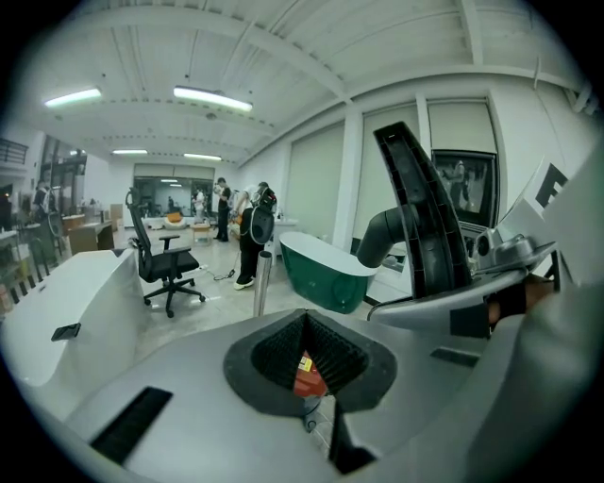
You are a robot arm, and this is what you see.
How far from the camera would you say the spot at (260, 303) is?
about 1.2 feet
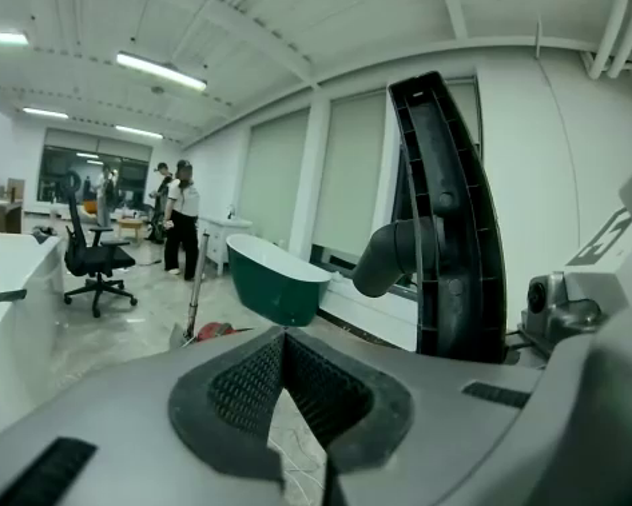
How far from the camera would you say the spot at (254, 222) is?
about 10.0 feet
